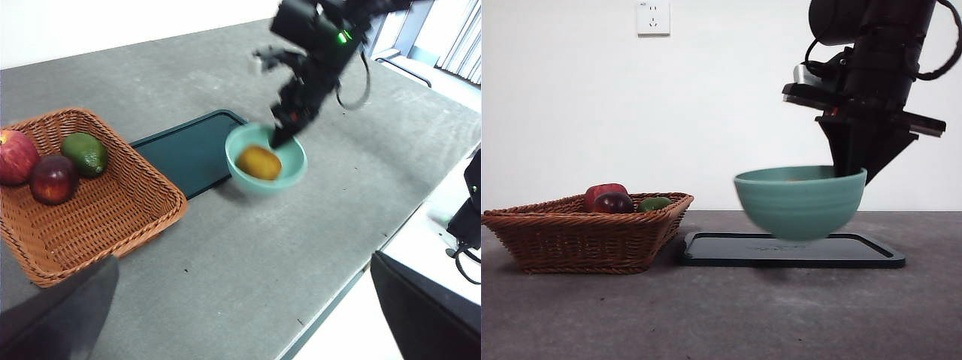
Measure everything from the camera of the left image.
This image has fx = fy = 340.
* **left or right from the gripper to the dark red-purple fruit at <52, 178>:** Left.
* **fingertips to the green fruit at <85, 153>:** 44.2 cm.
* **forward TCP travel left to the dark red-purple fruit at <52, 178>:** 31.6 cm.
